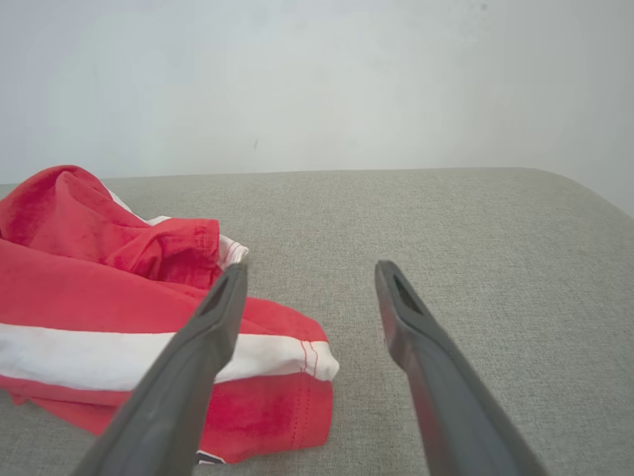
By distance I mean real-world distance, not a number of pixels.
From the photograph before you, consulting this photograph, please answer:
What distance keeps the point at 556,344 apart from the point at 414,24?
50.3cm

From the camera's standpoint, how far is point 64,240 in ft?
0.78

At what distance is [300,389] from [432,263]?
0.16 metres

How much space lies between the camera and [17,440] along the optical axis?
17.2cm

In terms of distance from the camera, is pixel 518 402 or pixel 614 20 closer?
pixel 518 402

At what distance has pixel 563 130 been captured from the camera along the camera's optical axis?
0.57 m

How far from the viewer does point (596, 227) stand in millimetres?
323

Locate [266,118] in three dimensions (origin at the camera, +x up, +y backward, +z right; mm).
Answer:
(216, -587, -91)

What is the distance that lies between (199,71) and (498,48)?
49.7 cm

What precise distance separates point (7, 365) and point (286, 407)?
154 mm

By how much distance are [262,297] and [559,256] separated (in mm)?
256

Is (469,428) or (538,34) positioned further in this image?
(538,34)

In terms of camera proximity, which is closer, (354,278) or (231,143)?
(354,278)

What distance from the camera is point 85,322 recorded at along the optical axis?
0.596 ft

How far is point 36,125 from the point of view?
60.8cm

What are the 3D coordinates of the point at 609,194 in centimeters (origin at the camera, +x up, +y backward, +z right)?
(8.8, -62.6, 58.8)

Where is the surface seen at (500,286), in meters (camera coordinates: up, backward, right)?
(-0.037, -0.246, 0.142)

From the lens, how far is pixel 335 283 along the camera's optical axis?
254 mm

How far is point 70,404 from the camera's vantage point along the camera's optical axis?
0.17m

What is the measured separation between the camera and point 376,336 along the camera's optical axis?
214mm

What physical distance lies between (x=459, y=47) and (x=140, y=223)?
0.54 m

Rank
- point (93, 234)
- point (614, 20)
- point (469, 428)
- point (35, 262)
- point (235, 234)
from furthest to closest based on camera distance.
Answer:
point (614, 20)
point (235, 234)
point (93, 234)
point (35, 262)
point (469, 428)

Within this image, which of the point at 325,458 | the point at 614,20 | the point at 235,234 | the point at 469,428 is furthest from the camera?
the point at 614,20
